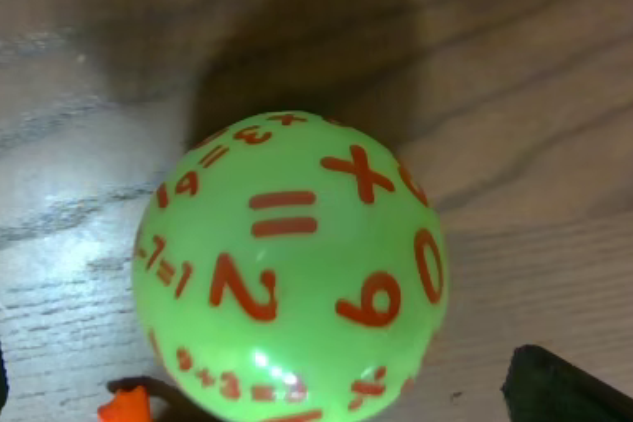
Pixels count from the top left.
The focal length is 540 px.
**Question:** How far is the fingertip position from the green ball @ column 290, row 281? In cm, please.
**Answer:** 2.3 centimeters

